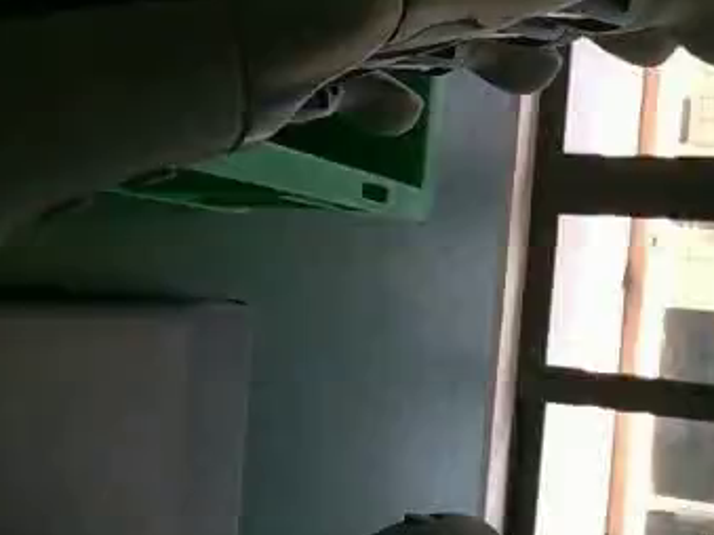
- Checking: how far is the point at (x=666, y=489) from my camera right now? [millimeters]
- 1943 millimeters
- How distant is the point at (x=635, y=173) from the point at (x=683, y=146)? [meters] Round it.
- 0.13 meters
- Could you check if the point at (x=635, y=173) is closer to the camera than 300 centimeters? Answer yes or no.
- Yes
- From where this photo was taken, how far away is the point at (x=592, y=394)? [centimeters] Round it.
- 203 centimeters
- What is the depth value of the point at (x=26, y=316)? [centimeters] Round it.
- 36 centimeters
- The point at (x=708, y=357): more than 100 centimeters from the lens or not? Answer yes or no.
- Yes
